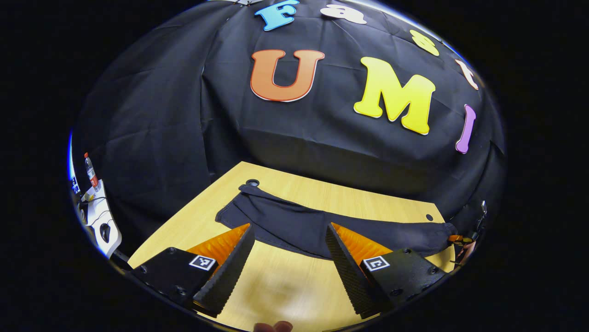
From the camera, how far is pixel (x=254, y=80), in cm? Approximately 50.4 cm.
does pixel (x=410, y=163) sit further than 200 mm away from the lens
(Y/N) Y
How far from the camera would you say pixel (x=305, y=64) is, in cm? It's roughly 42.8 cm from the lens.
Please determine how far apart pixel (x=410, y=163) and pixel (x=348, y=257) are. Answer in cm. About 60.9 cm, straight-line.
